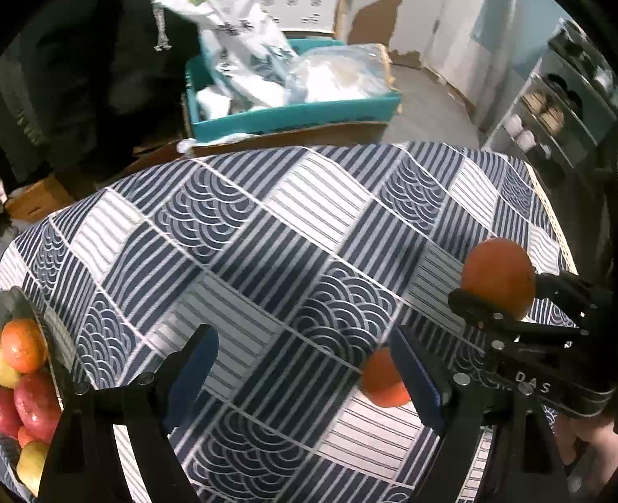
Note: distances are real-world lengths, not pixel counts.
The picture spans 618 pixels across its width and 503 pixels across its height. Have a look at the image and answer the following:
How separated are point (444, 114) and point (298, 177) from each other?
50.39 inches

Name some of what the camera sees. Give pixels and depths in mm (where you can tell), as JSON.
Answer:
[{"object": "dark bowl", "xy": [15, 306]}, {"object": "small tangerine", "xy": [381, 377], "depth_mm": 146}, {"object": "teal box", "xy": [287, 114], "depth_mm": 318}]

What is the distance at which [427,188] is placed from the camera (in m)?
0.251

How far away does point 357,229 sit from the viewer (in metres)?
0.224

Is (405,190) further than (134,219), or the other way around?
(405,190)

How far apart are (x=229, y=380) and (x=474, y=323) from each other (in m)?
0.167

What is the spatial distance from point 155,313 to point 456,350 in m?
0.257

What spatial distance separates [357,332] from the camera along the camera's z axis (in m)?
0.190

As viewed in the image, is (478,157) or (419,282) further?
(478,157)

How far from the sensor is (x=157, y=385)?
2.48 inches

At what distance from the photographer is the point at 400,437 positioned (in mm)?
152

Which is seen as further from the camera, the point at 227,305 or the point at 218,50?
the point at 218,50

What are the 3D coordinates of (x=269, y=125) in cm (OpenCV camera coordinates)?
(-5.6, -18.2, 32.7)

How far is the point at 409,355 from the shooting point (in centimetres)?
8.8

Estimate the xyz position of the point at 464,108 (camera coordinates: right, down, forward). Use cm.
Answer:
(95.2, -88.0, 112.6)

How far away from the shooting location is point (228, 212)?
20.5cm

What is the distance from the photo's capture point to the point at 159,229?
0.183 m

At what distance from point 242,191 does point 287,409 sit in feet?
0.594
